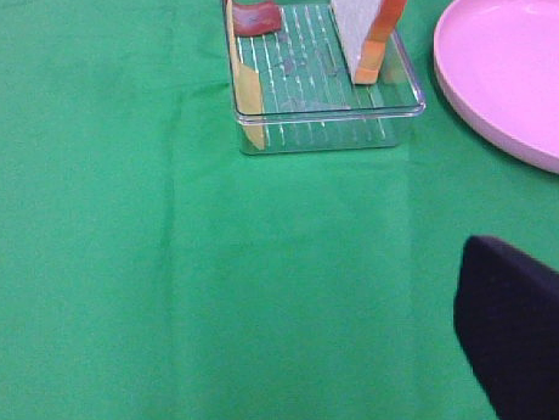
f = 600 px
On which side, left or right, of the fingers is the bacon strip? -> Right
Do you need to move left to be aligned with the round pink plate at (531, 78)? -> No
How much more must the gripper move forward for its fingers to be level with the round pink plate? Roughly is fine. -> 14 inches
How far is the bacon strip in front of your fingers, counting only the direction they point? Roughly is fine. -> 17 inches
